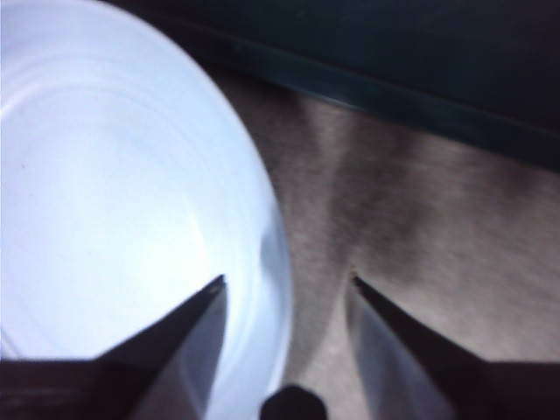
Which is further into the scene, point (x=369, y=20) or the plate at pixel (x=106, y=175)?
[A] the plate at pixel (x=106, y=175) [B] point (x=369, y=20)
A
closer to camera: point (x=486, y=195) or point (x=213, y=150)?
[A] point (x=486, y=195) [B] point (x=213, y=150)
A
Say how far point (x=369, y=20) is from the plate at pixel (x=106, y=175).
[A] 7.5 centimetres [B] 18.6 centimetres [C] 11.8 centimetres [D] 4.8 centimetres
C
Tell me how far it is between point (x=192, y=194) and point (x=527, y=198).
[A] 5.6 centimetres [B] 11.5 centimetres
B
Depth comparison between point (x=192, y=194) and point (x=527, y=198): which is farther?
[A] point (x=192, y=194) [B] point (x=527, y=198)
A
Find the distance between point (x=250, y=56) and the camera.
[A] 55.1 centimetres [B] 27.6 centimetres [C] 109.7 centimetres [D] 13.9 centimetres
D
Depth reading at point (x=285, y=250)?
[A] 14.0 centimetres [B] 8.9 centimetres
A
